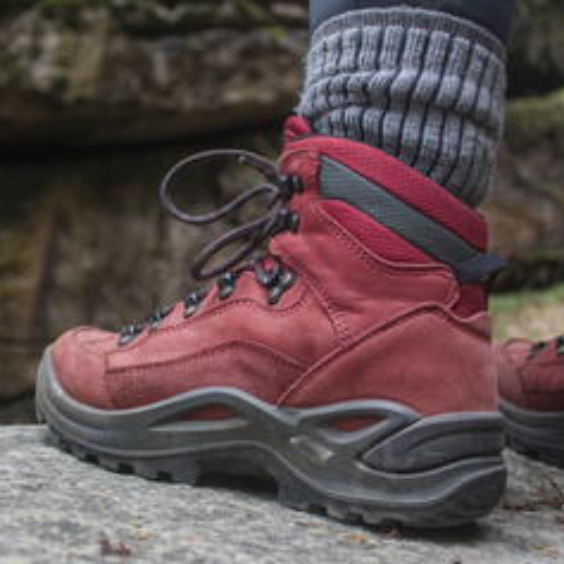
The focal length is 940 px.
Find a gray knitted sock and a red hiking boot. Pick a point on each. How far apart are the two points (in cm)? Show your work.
Gray knitted sock: at (410, 91), depth: about 54.4 cm
Red hiking boot: at (312, 353), depth: about 55.2 cm
Difference across the image: about 16.3 cm
Depth difference = 55.2 - 54.4 = 0.8 cm
Distance = sqrt(difference across the image^2 + depth difference^2) = sqrt(16.3^2 + 0.8^2) = 16.3 cm
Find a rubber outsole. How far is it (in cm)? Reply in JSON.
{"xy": [298, 450], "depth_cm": 55.7}
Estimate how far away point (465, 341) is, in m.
0.538
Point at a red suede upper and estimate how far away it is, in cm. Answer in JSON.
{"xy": [320, 317], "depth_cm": 55.0}
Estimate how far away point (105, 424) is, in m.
0.622
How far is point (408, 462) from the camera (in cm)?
52.1
